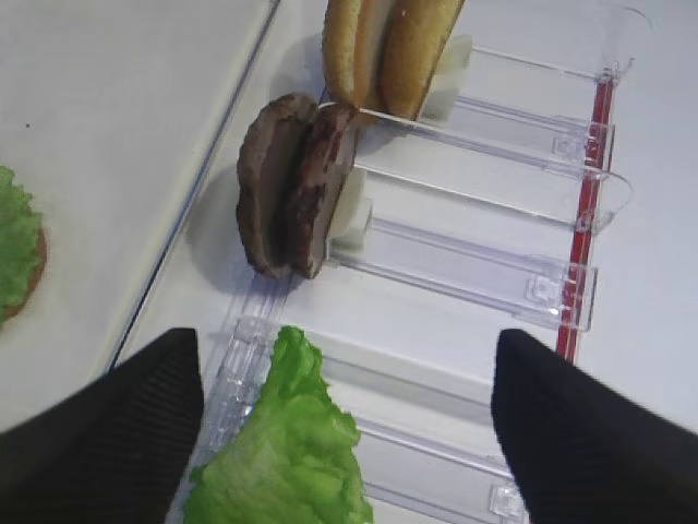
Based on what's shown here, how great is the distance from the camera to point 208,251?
1.020 ft

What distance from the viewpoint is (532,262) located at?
1.025 ft

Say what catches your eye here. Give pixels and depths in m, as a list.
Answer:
- red strip [584,218]: 0.323 m
- cabbage [286,452]: 0.204 m

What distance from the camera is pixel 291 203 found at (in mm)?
229

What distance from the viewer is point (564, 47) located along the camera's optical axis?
36.9cm

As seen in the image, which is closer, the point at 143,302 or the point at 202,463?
the point at 202,463

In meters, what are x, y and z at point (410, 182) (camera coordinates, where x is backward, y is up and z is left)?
(-0.330, 0.039, -0.036)

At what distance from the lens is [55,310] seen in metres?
0.292

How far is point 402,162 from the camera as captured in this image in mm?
335

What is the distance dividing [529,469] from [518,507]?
0.191m

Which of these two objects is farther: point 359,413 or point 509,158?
point 509,158

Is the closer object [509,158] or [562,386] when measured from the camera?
[562,386]

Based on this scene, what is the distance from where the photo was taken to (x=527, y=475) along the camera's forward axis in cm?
10.3

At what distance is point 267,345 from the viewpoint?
29.1 cm

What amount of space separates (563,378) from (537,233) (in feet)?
0.786

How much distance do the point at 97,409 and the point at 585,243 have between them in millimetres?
296

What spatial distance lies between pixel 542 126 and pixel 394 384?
0.630 feet

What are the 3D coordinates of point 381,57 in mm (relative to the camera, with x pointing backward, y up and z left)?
(-295, 104, -16)
